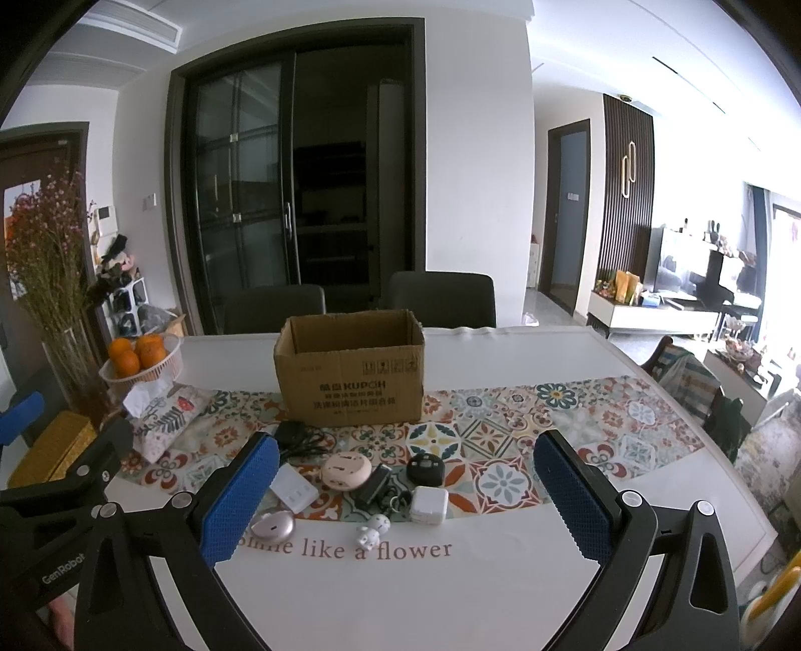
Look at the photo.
What's the distance to the white cube charger at (429, 503) from the camera position?
Answer: 0.347 m
Verify: width of the brown cardboard box at (346, 369) > 0.16 m? Reply YES or NO.
Answer: YES
How far away from the viewer does the brown cardboard box at (346, 369) sit?
Answer: 0.455 m
Report the point-to-point distance between the brown cardboard box at (346, 369) and the white cube charger at (429, 503).
Answer: 0.226 m
